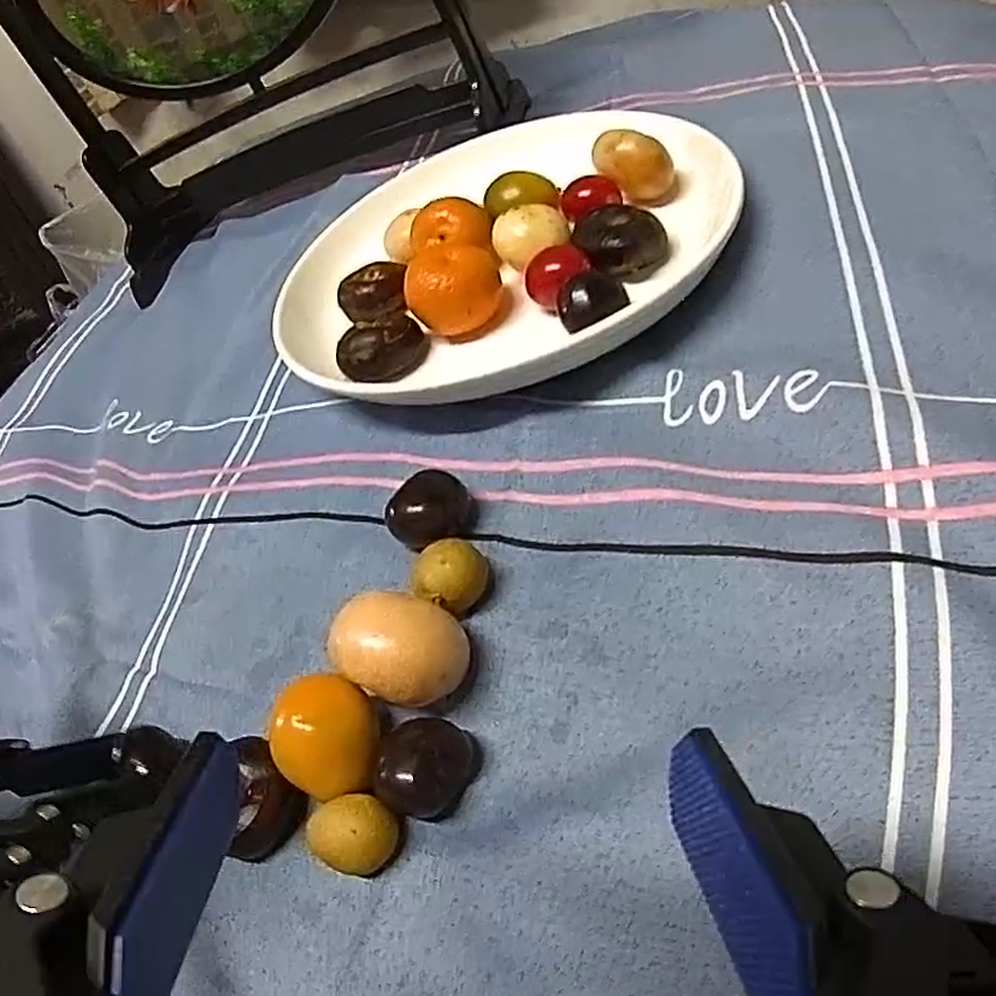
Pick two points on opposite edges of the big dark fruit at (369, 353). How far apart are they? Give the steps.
Actual span ≈ 4.4 cm
Edges: (338, 362), (427, 338)
Span in pixels = sqrt((427 - 338)^2 + (362 - 338)^2) = 92 px
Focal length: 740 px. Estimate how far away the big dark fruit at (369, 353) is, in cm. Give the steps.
Distance = focal length * actual span / span in pixels = 740 * 4.4 / 92 = 35.4 cm
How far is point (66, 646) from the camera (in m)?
0.34
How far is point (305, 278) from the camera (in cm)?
41.2
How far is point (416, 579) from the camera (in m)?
0.26
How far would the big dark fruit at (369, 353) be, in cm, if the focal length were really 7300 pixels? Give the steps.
Distance = focal length * actual span / span in pixels = 7300 * 4.4 / 92 = 349.1 cm
